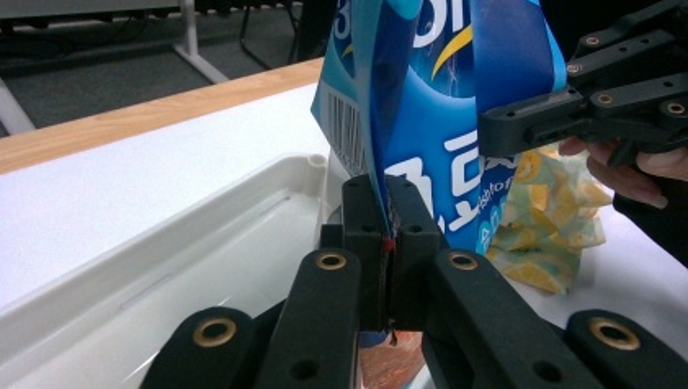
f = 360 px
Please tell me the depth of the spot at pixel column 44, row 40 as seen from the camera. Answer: 158.2 cm.
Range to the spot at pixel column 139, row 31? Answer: 184.5 cm.
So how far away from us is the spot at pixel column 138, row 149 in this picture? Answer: 32.8 cm.
